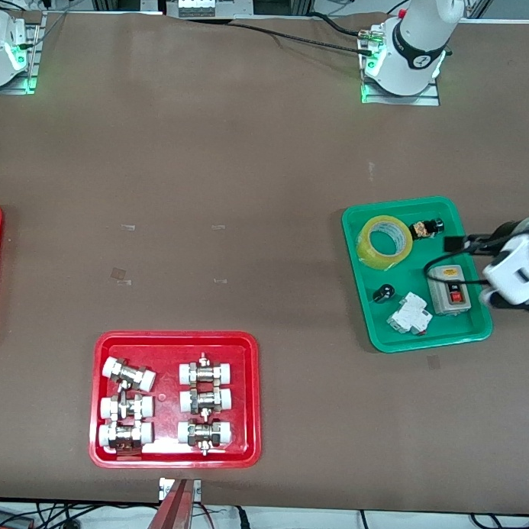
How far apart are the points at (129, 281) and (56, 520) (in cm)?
49.1
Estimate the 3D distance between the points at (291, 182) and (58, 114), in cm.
60.2
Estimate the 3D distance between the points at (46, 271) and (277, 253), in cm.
52.1
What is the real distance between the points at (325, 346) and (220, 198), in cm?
40.9
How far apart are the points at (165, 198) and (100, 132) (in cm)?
24.3
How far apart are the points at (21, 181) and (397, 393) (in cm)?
96.3
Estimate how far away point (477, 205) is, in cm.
116.5
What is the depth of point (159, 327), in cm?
106.5
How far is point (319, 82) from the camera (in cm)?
127.4
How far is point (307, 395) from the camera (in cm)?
102.6
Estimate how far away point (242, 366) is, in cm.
103.6
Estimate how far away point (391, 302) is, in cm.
108.1
